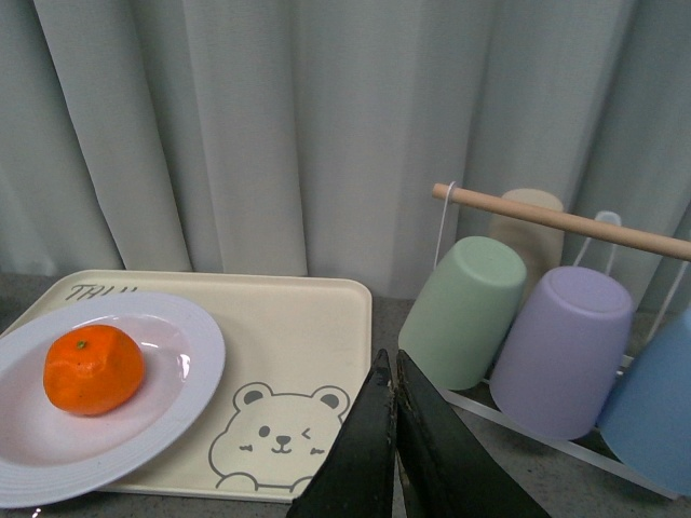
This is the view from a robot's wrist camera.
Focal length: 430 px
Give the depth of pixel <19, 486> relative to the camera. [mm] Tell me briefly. Close to 293 millimeters.
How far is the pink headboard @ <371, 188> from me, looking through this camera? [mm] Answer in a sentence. There isn't a pink headboard in this view.
